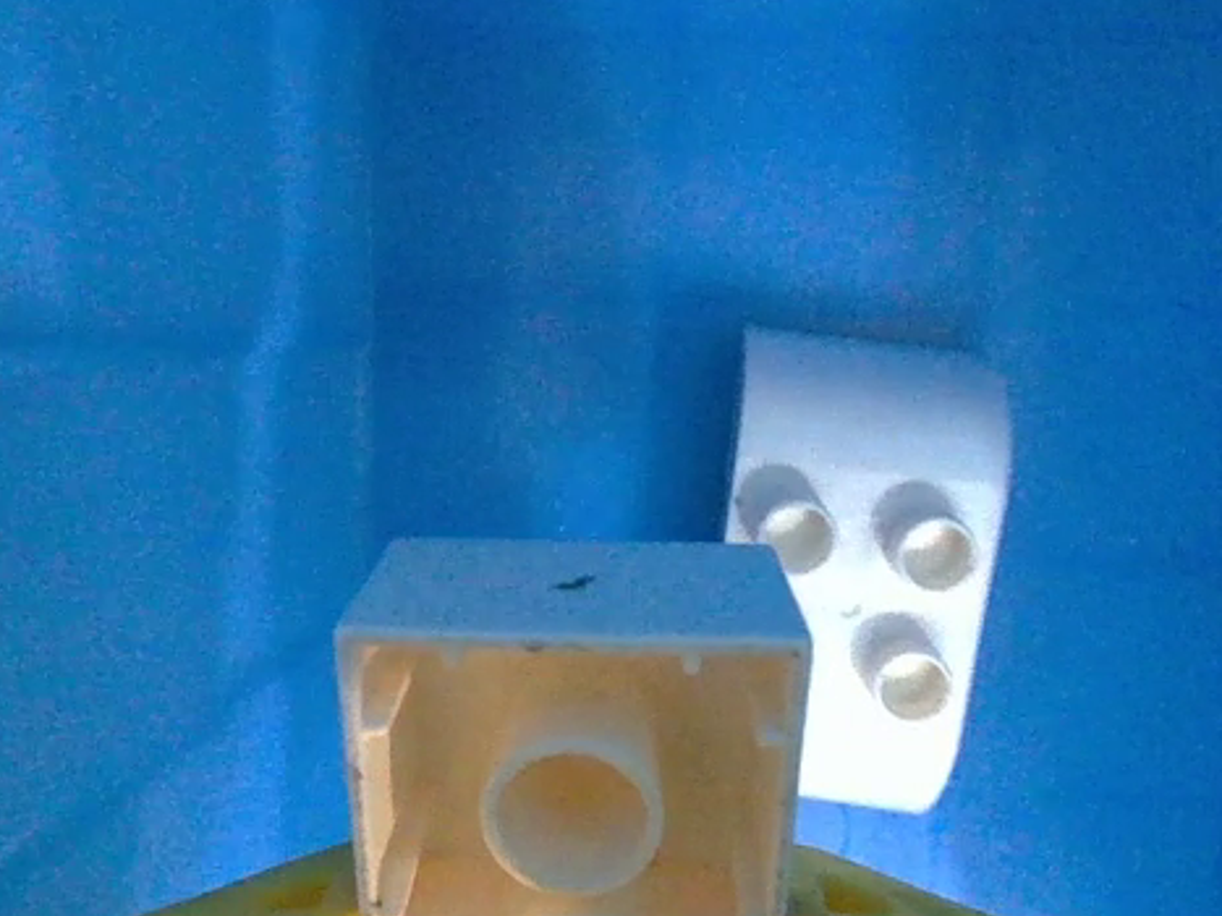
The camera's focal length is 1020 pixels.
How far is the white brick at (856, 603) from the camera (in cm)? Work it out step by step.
Real size ~ 5.9 cm
Edges: (837, 802), (883, 344)
Apparent size = sqrt((883 - 837)**2 + (802 - 344)**2) = 460 px
Distance from the camera = focal length * real size / apparent size = 1020 * 5.9 / 460 = 13.1 cm
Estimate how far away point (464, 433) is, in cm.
14.4
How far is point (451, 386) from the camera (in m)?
0.143
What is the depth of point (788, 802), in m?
0.071
